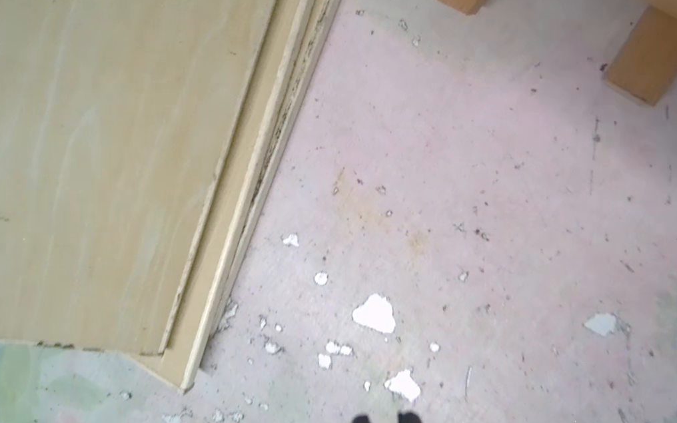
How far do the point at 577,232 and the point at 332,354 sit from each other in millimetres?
130

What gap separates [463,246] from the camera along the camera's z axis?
202mm

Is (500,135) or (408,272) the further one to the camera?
(408,272)

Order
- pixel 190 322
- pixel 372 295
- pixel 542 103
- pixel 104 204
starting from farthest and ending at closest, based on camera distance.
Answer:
1. pixel 190 322
2. pixel 372 295
3. pixel 104 204
4. pixel 542 103

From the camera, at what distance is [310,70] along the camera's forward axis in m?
0.208

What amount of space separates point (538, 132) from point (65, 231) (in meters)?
0.201

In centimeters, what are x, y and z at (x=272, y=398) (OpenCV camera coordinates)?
(-3.4, 9.2, 25.2)

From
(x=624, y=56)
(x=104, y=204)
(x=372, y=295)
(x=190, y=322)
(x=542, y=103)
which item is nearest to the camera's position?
(x=624, y=56)

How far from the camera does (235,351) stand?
0.255m

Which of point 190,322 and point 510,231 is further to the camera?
point 190,322

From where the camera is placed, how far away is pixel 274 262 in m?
0.237

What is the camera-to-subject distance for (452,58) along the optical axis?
18.9cm

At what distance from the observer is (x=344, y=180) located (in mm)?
216

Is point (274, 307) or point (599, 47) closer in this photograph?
point (599, 47)

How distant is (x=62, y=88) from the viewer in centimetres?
17.1

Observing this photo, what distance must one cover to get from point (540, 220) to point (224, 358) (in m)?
0.179

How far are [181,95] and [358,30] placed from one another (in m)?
0.083

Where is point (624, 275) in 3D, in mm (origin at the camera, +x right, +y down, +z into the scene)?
(120, 25, 182)

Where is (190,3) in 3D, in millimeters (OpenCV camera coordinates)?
(-59, -79, 182)

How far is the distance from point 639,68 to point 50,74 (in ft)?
0.705

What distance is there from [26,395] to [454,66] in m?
0.331

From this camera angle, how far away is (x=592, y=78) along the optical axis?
0.567 feet

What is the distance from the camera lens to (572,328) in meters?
0.193
